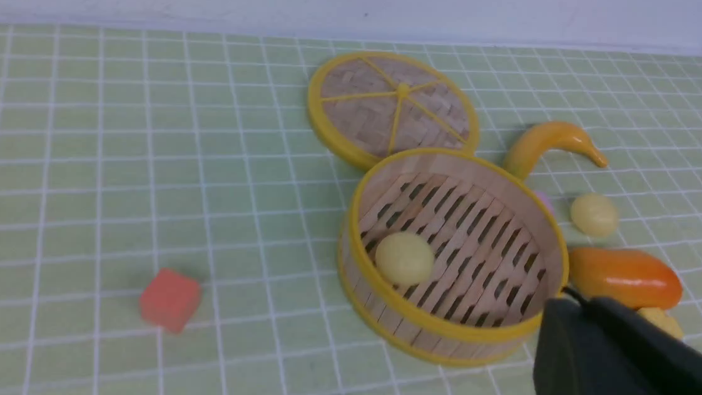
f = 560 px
[request] Guess how far the surface at (359, 169) is from the lens.
[reply] 66.2 centimetres
[request] How far away from the viewer does the surface at (200, 62) sit?
[reply] 71.8 centimetres
[request] Relative to the camera, is the surface at (223, 217) nearer than the surface at (682, 173)? Answer yes or no.
[reply] yes
[request] how far between the surface at (231, 153) and the surface at (490, 28)
[reply] 48.3 centimetres
